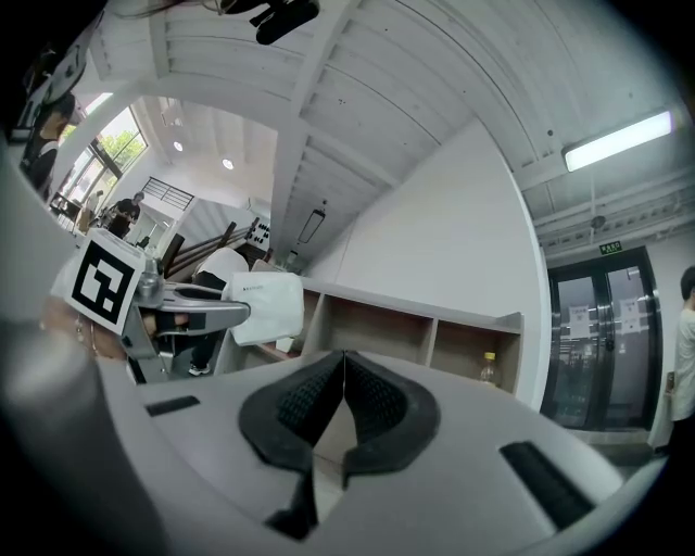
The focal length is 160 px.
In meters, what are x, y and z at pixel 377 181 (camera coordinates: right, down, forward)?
(0.357, -1.106, 1.806)

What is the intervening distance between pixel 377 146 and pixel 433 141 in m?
0.543

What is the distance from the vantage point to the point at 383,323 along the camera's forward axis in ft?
1.701

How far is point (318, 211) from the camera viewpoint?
7.116 feet

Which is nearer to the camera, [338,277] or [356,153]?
[356,153]

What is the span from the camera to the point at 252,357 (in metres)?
0.569

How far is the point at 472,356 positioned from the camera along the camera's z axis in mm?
397

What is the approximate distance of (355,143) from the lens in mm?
1415

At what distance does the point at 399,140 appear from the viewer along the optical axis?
1.259 m

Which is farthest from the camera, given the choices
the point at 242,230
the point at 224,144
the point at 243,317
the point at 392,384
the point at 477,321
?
the point at 242,230

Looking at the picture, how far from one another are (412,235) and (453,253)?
0.409m

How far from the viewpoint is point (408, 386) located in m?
0.064

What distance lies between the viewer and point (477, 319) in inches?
14.50

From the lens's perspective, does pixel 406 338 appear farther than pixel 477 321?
Yes

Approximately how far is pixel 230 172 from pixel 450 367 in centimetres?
541.4

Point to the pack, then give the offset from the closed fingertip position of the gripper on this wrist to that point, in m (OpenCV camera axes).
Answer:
(264,307), offset (-0.100, -0.009, 0.090)

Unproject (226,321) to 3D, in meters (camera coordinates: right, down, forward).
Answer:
(-0.133, 0.053, 0.153)

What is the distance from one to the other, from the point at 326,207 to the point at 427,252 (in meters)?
2.018
